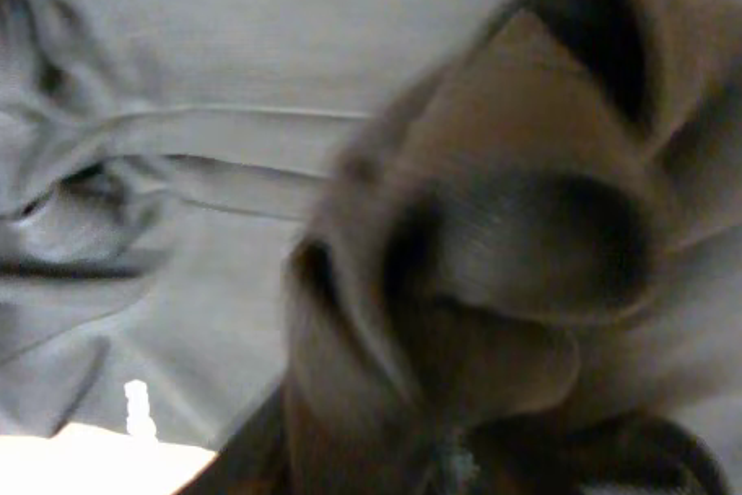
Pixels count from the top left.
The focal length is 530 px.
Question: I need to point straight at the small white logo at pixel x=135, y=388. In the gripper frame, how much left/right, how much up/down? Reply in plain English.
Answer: To center the small white logo at pixel x=135, y=388 on the tool axis, the gripper moves 11.0 centimeters to the left and 10.2 centimeters down.

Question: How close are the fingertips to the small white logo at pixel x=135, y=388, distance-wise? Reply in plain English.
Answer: The gap between the jaw tips and the small white logo at pixel x=135, y=388 is about 18.4 centimeters.

